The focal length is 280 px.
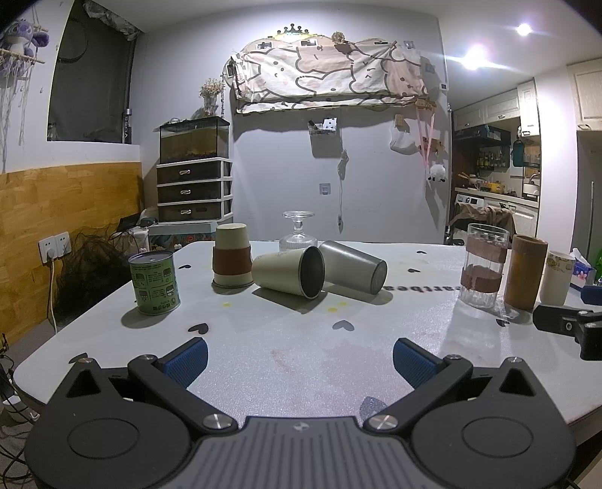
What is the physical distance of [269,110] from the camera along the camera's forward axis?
1.163 metres

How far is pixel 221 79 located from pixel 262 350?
4.641 feet

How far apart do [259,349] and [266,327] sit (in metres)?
0.052

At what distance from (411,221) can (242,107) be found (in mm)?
1015

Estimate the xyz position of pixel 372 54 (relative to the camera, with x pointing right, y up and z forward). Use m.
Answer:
(0.360, 1.092, 1.040)

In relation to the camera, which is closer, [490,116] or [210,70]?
[210,70]

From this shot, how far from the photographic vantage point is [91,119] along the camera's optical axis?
0.915 m

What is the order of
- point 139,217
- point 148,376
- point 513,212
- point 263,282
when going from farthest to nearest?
point 513,212
point 139,217
point 263,282
point 148,376

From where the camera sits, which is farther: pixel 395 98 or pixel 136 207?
pixel 136 207

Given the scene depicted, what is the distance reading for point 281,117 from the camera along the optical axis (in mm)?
1203

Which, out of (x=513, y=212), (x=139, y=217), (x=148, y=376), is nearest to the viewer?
(x=148, y=376)

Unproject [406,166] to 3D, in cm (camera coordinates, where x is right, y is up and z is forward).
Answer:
(52.7, 53.5, 124.2)

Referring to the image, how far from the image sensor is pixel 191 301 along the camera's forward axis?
429 millimetres

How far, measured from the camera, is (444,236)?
1353 mm

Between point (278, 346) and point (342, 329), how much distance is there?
0.290 feet

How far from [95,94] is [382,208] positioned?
1594 millimetres

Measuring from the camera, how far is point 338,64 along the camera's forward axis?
42.16 inches

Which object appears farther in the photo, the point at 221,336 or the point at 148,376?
the point at 221,336

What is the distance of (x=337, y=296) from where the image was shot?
44.9 cm

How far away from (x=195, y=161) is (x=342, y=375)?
1.138 m

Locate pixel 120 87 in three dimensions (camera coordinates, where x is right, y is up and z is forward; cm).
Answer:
(-100.6, 104.8, 106.3)

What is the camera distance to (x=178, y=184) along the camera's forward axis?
3.701 ft

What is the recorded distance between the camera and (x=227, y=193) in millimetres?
1262
